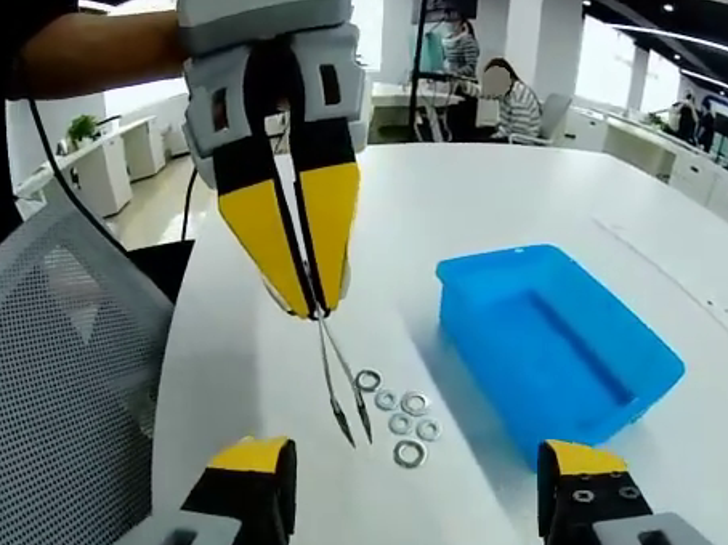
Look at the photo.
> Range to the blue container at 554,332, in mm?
248 mm.
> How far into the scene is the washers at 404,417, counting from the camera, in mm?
199 mm.
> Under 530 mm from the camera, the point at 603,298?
Yes.
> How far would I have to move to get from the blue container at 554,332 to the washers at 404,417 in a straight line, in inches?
5.9 in.
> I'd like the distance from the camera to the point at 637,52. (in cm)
327.6 cm.
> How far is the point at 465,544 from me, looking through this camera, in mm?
127 mm.
